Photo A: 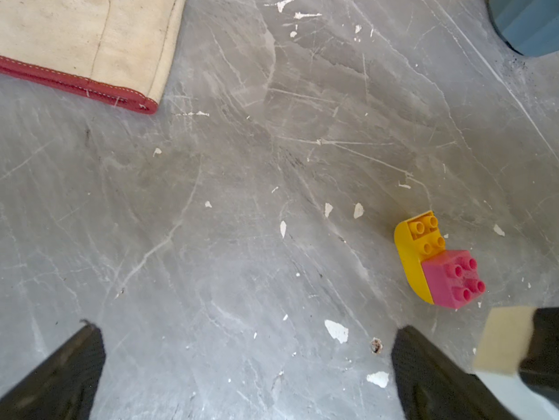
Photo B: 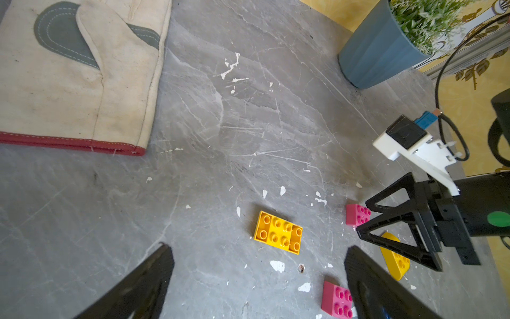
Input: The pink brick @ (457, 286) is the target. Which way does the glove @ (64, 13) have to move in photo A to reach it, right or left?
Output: right
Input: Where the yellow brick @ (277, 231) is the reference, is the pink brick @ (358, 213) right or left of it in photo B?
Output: right
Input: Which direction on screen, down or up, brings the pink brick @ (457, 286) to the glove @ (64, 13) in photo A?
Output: up
